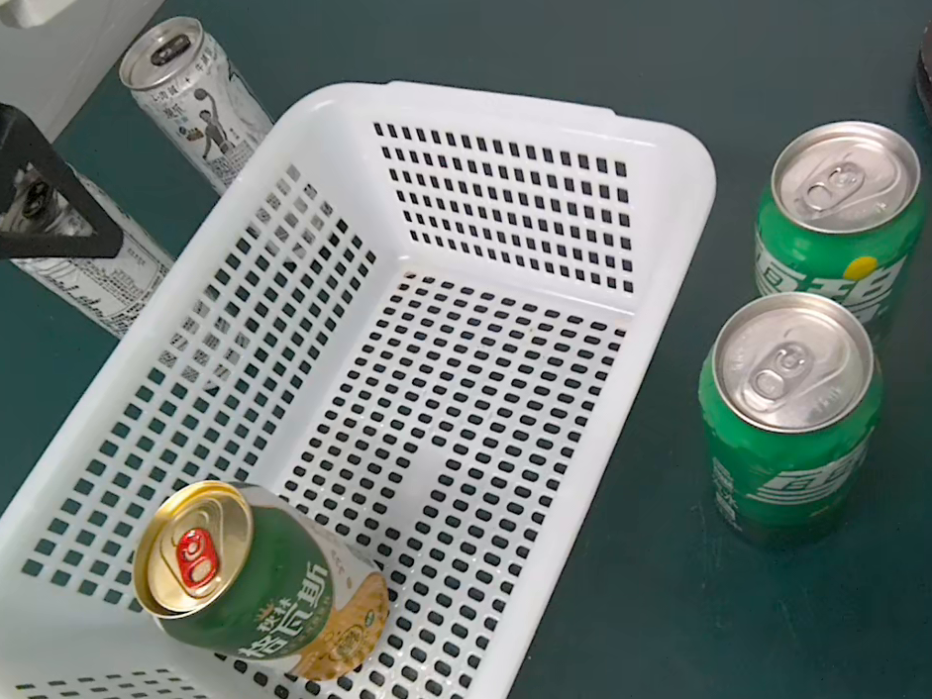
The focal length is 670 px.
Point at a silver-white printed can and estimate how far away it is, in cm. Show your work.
Position in the image: (185, 83)
Endpoints: (164, 130), (234, 68)
Apparent size = √((234 − 164)² + (130 − 68)²) = 94 px
Real size ≈ 5.6 cm
Distance = focal length × real size ÷ apparent size = 670 × 5.6 ÷ 94 = 39.9 cm
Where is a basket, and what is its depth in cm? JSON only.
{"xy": [389, 344], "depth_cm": 44.8}
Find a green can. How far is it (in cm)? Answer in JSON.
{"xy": [792, 380], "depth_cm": 24.6}
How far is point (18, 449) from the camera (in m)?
0.502
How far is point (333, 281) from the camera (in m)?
0.435
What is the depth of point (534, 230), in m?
0.398
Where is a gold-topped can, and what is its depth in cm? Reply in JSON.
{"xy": [251, 587], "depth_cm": 26.6}
